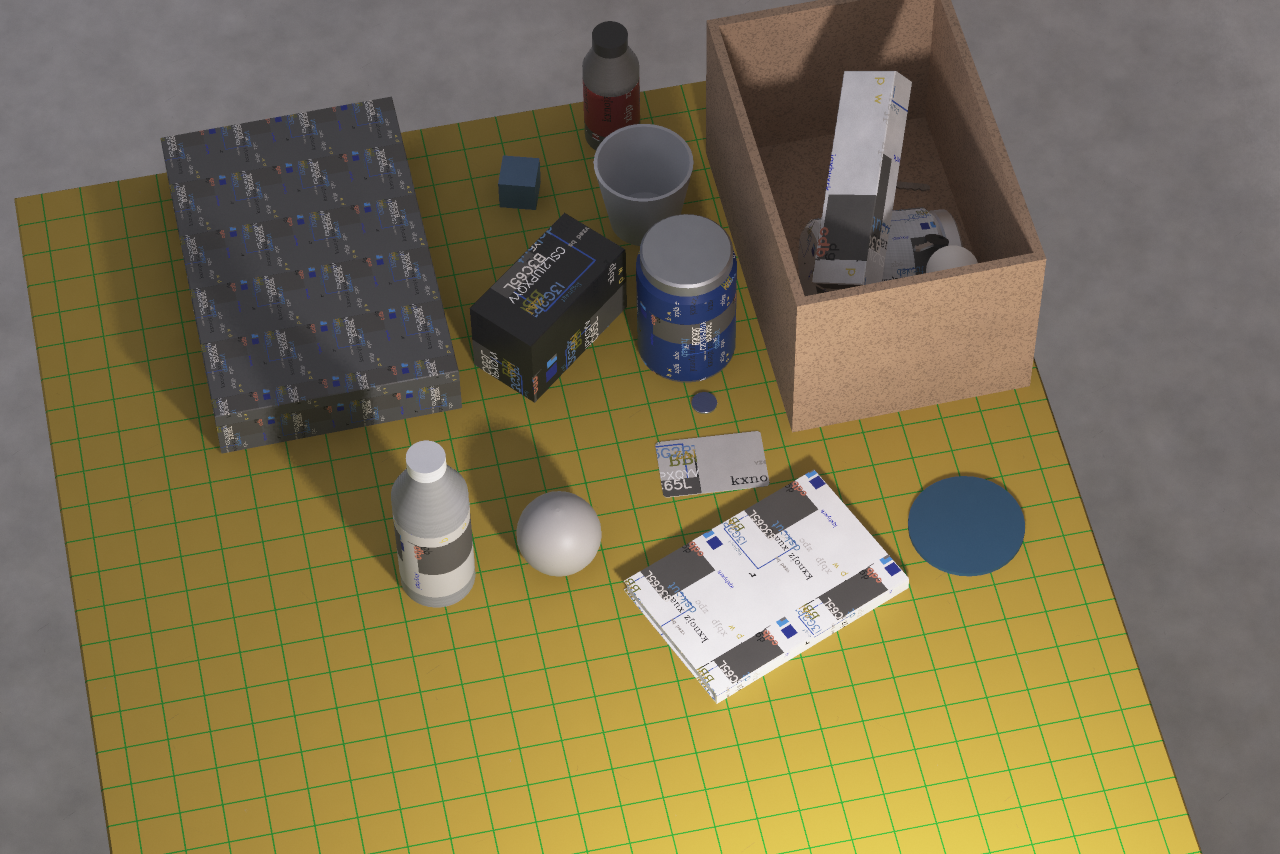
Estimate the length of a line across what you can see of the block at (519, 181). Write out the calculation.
True size ≈ 4.3 cm
Endpoints: (517, 208), (521, 157)
Size in pixels = √((521 − 517)² + (208 − 157)²) = 51 px
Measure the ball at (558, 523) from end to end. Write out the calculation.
True size ≈ 6.6 cm
Endpoints: (558, 491), (558, 576)
Size in pixels = 576 − 491 = 85 px
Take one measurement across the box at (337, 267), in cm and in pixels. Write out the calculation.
True size ≈ 19.7 cm
Endpoints: (191, 296), (428, 250)
Size in pixels = √((428 − 191)² + (296 − 250)²) = 241 px
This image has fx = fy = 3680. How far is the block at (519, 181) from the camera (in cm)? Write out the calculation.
Distance from the camera = focal length × true size ÷ size in pixels = 3680 × 4.3 ÷ 51 = 310.3 cm
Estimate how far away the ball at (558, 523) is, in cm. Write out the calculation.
Distance from the camera = focal length × true size ÷ size in pixels = 3680 × 6.6 ÷ 85 = 285.7 cm
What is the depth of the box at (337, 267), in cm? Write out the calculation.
Distance from the camera = focal length × true size ÷ size in pixels = 3680 × 19.7 ÷ 241 = 300.8 cm
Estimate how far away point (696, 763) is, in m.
2.81
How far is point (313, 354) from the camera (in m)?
2.97
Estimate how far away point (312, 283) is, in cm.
300.8
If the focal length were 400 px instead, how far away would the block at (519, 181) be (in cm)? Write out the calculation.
Distance from the camera = focal length × true size ÷ size in pixels = 400 × 4.3 ÷ 51 = 33.7 cm
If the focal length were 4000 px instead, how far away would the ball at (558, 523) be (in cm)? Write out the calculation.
Distance from the camera = focal length × true size ÷ size in pixels = 4000 × 6.6 ÷ 85 = 310.6 cm
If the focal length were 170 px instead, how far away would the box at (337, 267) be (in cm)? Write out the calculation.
Distance from the camera = focal length × true size ÷ size in pixels = 170 × 19.7 ÷ 241 = 13.9 cm
